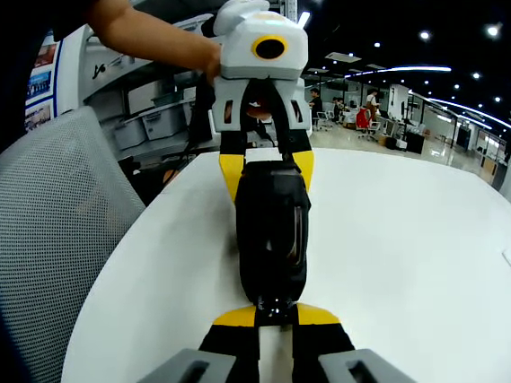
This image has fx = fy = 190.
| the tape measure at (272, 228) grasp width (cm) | 4.4 |
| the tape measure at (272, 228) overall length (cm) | 8.8 |
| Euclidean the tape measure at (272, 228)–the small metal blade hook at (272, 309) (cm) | 5.1 |
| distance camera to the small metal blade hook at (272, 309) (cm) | 10.9 |
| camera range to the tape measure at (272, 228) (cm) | 10.7 |
